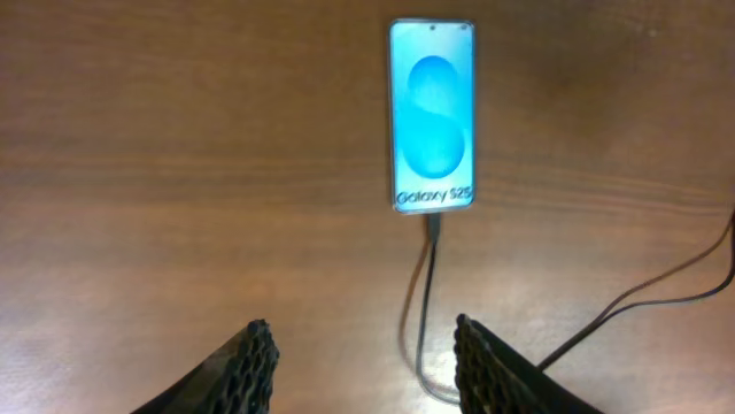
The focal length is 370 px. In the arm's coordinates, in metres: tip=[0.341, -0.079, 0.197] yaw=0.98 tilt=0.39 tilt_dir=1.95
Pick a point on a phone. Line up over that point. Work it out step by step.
Phone: at (432, 44)
Spot straight below the gripper: (307, 216)
Error right in the image ≈ 0.094 m
Error up in the image ≈ 0.131 m
Image right, in the arm's axes = (cos(yaw), sin(yaw)) = (cos(0.98), sin(0.98)) = (0.557, 0.830)
Image up, in the arm's axes = (-sin(yaw), cos(yaw)) = (-0.830, 0.557)
Move = error right × image right + error up × image up = 0.094 × (0.557, 0.830) + 0.131 × (-0.830, 0.557) = (-0.056, 0.151) m
New position = tip + move = (0.341, -0.079) + (-0.056, 0.151) = (0.285, 0.072) m
Length of the move = √((-0.056)² + 0.151²) = 0.161 m
Lined up before the move (within 0.02 m)? 0.161 ≥ 0.02, so no
